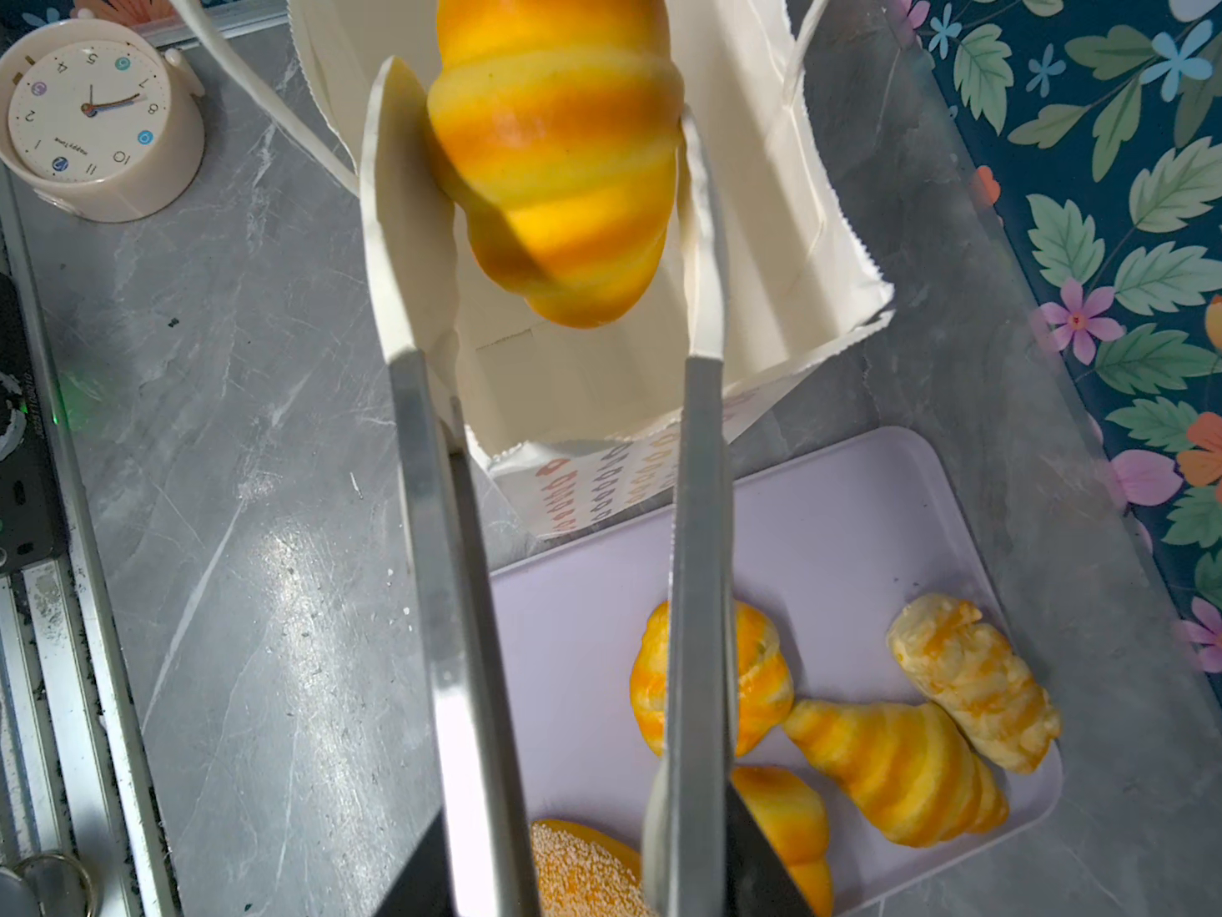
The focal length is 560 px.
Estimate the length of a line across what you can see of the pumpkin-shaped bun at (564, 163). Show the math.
Physical size ~ 5.7 cm
Edge pixels: (431, 163), (676, 163)
Apparent size = 676 - 431 = 245 px
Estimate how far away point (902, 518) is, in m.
0.414
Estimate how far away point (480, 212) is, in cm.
13.4
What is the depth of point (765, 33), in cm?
16.3
